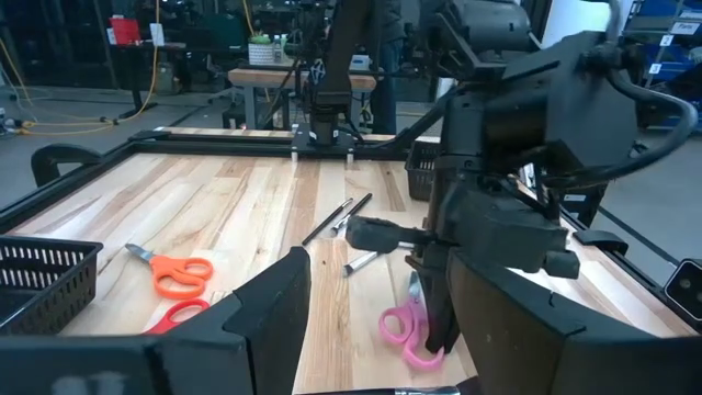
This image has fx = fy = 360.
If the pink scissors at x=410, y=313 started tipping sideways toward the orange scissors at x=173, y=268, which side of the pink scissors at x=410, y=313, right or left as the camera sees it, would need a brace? left
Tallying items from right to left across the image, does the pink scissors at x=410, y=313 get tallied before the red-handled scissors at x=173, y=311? yes
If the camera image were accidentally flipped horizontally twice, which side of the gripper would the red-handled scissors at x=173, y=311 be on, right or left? left
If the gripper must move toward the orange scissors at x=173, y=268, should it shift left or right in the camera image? left
